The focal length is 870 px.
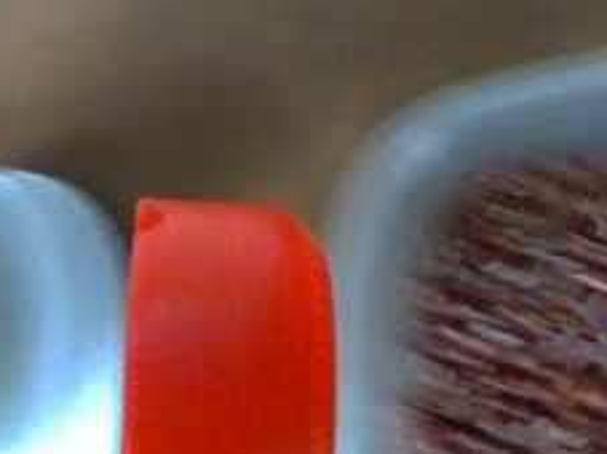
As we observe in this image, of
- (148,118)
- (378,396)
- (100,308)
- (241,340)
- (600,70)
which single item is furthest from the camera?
(148,118)

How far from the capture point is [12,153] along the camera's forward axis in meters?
0.413

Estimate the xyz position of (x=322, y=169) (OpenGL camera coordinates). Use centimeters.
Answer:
(0.5, 2.0, -31.8)

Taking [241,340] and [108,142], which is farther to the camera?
[108,142]

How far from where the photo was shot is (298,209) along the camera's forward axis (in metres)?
0.321

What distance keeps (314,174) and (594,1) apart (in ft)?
0.330

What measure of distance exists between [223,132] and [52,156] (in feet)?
0.325

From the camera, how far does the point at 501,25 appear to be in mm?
294

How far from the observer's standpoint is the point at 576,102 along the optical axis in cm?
20.6

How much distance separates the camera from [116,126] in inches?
14.82

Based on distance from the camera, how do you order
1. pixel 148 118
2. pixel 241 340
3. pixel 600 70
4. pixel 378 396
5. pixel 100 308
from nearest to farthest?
1. pixel 241 340
2. pixel 600 70
3. pixel 378 396
4. pixel 100 308
5. pixel 148 118

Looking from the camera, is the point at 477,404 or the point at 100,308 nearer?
the point at 477,404

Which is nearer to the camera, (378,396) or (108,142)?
(378,396)

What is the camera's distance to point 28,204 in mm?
342

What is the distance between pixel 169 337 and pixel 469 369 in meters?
0.147

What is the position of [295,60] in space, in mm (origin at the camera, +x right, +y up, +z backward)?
(-5, 61, -333)

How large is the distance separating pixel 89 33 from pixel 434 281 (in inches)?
9.21

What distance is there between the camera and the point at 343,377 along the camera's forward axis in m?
0.216

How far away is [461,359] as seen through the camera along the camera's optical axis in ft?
0.746

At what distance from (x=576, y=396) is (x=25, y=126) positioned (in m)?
0.291

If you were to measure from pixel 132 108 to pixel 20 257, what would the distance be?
0.273 ft

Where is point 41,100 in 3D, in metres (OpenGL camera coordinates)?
(-0.125, 0.061, -0.408)

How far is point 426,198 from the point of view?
228mm
